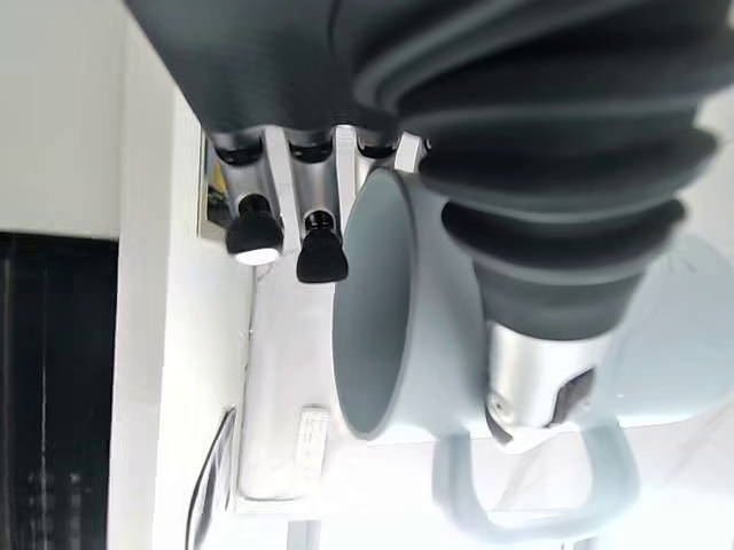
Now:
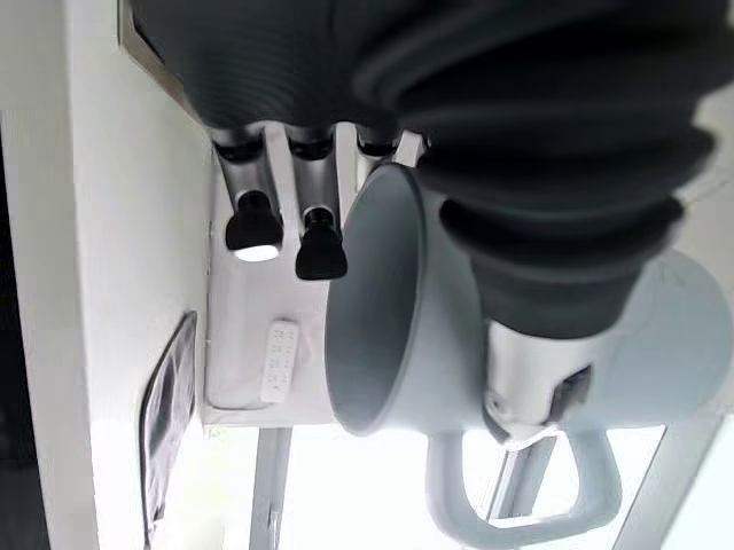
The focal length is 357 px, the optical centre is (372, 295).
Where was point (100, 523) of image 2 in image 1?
out of view
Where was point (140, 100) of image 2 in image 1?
[207, 248]
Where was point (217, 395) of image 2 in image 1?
[249, 486]
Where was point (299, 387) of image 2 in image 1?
[329, 476]
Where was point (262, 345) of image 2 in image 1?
[293, 433]
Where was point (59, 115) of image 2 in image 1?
[160, 283]
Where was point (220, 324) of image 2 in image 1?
[255, 414]
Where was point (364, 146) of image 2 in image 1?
on the gripper
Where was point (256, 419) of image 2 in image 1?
[286, 511]
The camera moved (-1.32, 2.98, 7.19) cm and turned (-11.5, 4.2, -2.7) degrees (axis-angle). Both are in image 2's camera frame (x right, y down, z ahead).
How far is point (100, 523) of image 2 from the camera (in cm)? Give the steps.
Same point in image 1: out of view, so can't triangulate
Depth ≈ 34.3 cm
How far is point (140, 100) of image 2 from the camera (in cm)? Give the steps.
Same point in image 1: (207, 248)
Lens distortion: small
With the camera's turn undone = (207, 248) rotated by (11.5, -4.2, 2.7) degrees = (169, 159)
Disparity in y = 159 - 100 = 59 px
Pixels from centre = 159 - 295 = -136 px
Depth = (focal length · move down - pixels from centre · move ahead) / disparity = (357 · 2.98 - (-136) · 7.19) / 59 = (1063.86 - (-977.84)) / 59 = 2041.7 / 59 = 34.6 cm
